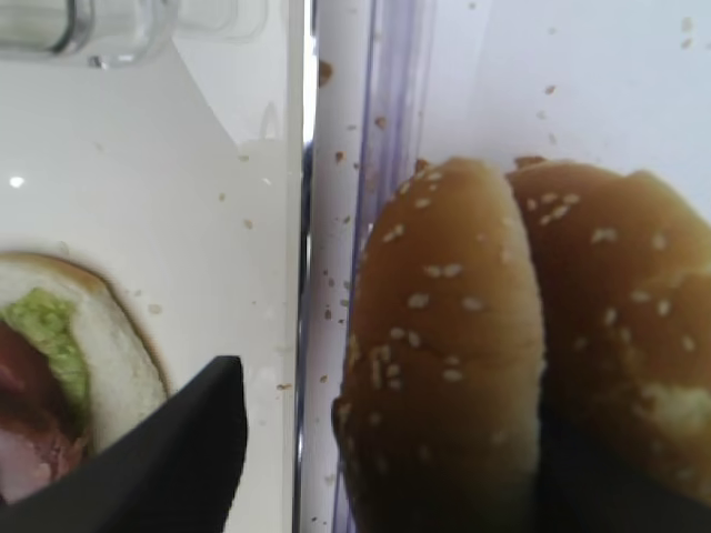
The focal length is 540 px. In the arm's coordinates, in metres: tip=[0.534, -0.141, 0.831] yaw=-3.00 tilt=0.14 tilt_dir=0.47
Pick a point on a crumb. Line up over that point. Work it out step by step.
Crumb: pixel (324, 67)
Spot straight below the gripper: (380, 279)
Offset right in the image ~ -0.017 m
Offset up in the image ~ 0.063 m
Image right, in the arm's axes = (cos(yaw), sin(yaw)) = (cos(-3.00), sin(-3.00)) = (-0.990, -0.141)
Image up, in the arm's axes = (-sin(yaw), cos(yaw)) = (0.141, -0.990)
Move = offset right * image right + offset up * image up = -0.017 * (-0.990, -0.141) + 0.063 * (0.141, -0.990) = (0.026, -0.060) m
New position = tip + move = (0.534, -0.141) + (0.026, -0.060) = (0.560, -0.201) m
Distance to move = sqrt(0.026**2 + (-0.060)**2) = 0.065 m
Lined up before the move (within 0.02 m)? 0.065 >= 0.02, so no
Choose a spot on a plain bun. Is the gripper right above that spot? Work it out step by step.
Plain bun: pixel (620, 249)
Spot straight below the gripper: (380, 279)
Offset right in the image ~ 0.045 m
Offset up in the image ~ 0.041 m
Image right, in the arm's axes = (cos(yaw), sin(yaw)) = (cos(-3.00), sin(-3.00)) = (-0.990, -0.141)
Image up, in the arm's axes = (-sin(yaw), cos(yaw)) = (0.141, -0.990)
Move = offset right * image right + offset up * image up = 0.045 * (-0.990, -0.141) + 0.041 * (0.141, -0.990) = (-0.039, -0.047) m
New position = tip + move = (0.534, -0.141) + (-0.039, -0.047) = (0.495, -0.188) m
Distance to move = sqrt((-0.039)**2 + (-0.047)**2) = 0.061 m
Lined up (within 0.02 m)? 0.061 >= 0.02, so no
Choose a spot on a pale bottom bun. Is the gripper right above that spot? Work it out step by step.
Pale bottom bun: pixel (127, 388)
Spot straight below the gripper: (380, 279)
Offset right in the image ~ -0.080 m
Offset up in the image ~ -0.035 m
Image right, in the arm's axes = (cos(yaw), sin(yaw)) = (cos(-3.00), sin(-3.00)) = (-0.990, -0.141)
Image up, in the arm's axes = (-sin(yaw), cos(yaw)) = (0.141, -0.990)
Move = offset right * image right + offset up * image up = -0.080 * (-0.990, -0.141) + (-0.035) * (0.141, -0.990) = (0.074, 0.046) m
New position = tip + move = (0.534, -0.141) + (0.074, 0.046) = (0.608, -0.095) m
Distance to move = sqrt(0.074**2 + 0.046**2) = 0.087 m
Lined up (within 0.02 m)? 0.087 >= 0.02, so no
